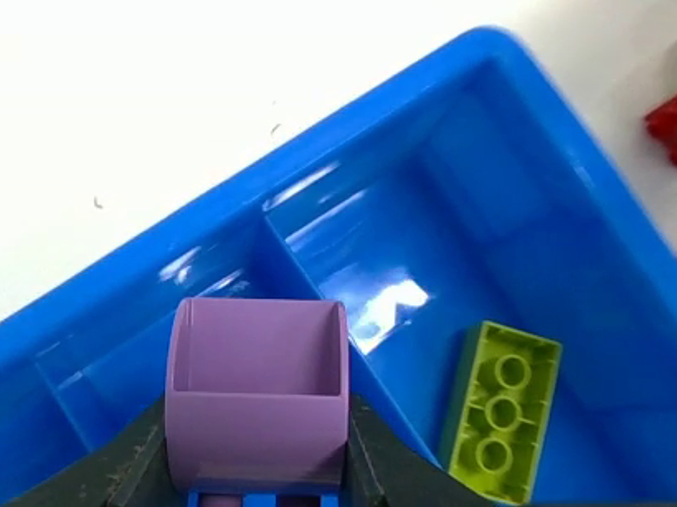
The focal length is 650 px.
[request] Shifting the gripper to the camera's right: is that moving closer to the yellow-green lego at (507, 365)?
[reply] yes
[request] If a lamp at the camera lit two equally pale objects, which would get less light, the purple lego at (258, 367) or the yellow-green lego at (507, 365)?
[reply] the yellow-green lego
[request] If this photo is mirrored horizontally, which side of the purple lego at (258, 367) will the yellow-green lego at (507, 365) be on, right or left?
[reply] left
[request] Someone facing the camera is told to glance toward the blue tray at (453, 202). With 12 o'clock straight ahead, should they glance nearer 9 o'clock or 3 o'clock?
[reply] 9 o'clock
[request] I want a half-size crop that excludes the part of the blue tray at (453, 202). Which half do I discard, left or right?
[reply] right
